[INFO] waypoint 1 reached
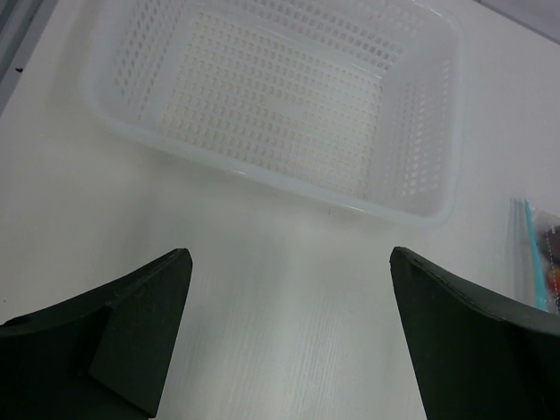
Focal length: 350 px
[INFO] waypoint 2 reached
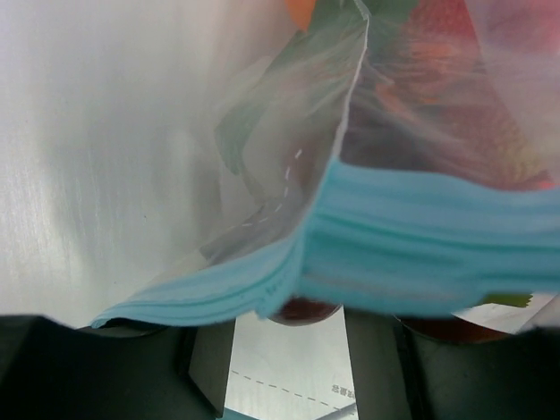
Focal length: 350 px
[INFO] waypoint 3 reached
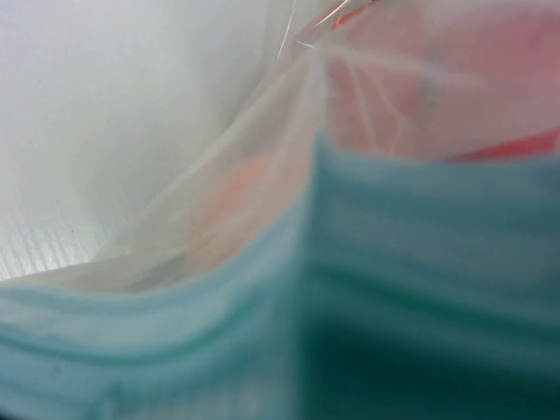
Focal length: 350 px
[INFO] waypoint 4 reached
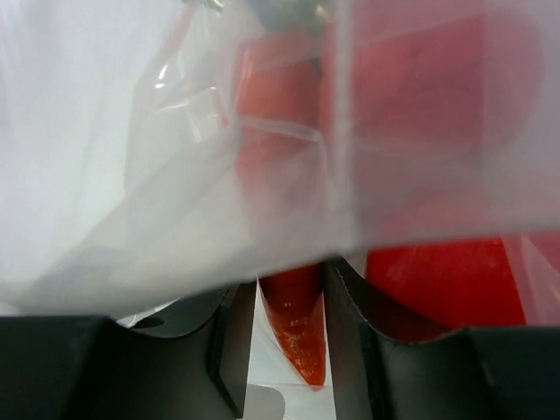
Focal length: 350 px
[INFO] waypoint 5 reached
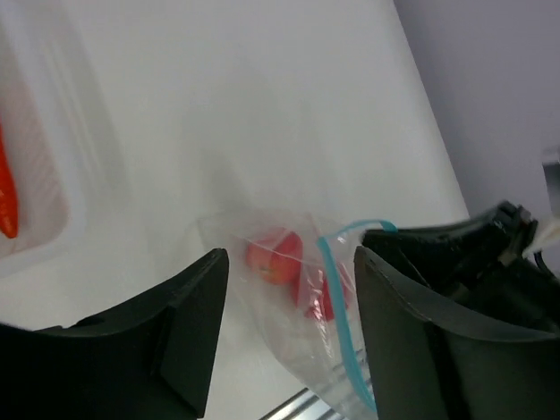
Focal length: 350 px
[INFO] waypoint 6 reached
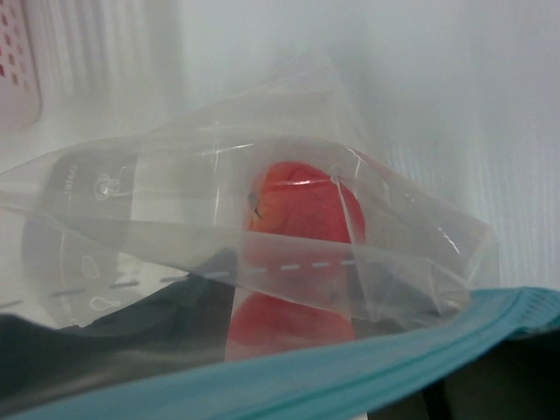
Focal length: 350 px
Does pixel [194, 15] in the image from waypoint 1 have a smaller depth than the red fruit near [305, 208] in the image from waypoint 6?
no
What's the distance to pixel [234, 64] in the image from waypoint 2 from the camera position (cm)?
17.5cm
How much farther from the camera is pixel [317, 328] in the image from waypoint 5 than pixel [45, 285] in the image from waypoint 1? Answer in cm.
16.1cm
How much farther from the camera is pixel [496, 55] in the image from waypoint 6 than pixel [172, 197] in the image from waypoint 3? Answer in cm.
5.5cm
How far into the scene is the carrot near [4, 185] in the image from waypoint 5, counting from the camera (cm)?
32.8cm
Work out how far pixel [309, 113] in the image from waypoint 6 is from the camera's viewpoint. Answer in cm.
22.2cm
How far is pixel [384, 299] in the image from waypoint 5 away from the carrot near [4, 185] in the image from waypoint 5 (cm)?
37.1cm
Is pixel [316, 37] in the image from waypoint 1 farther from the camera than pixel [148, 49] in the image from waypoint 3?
yes
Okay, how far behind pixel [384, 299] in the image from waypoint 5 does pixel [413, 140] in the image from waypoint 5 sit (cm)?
56.0cm
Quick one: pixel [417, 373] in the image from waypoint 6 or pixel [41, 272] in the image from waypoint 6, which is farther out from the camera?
pixel [41, 272] in the image from waypoint 6
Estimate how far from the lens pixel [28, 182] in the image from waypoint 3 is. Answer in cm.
15.3cm
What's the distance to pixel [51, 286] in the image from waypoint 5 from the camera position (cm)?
34.3cm
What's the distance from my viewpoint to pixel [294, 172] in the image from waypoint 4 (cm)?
16.9cm
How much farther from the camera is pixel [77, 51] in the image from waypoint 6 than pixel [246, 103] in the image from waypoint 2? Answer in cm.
4.5cm
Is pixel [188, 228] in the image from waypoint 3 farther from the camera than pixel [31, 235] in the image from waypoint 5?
no
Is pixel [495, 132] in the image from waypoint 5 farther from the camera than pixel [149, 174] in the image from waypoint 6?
yes
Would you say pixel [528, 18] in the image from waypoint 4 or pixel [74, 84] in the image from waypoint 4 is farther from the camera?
pixel [74, 84] in the image from waypoint 4
